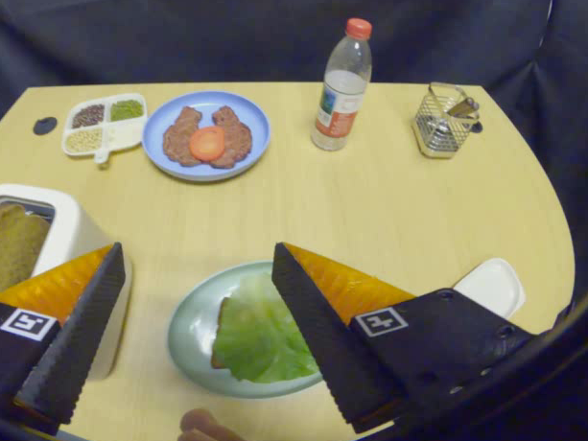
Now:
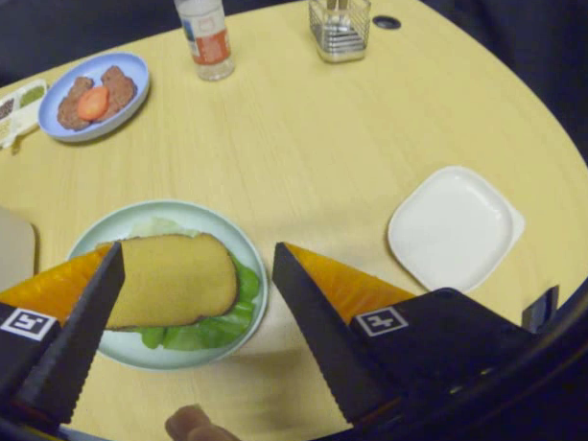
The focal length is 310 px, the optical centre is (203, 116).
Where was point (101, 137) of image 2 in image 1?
[214, 181]
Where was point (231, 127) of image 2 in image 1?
[342, 199]
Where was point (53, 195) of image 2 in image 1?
[152, 231]
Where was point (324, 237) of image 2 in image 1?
hidden
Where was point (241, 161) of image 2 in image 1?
[349, 233]
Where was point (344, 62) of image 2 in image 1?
[438, 158]
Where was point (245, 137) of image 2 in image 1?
[353, 211]
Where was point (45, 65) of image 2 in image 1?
[138, 77]
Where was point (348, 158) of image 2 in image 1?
[428, 243]
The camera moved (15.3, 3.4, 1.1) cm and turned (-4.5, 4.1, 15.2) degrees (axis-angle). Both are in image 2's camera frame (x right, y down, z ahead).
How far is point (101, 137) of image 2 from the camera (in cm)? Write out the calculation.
Same point in image 1: (214, 181)
Lens distortion: too large to triangulate
Estimated depth ≈ 43.5 cm
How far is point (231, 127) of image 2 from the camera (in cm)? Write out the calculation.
Same point in image 1: (342, 199)
Lens distortion: too large to triangulate
Estimated depth ≈ 39.3 cm
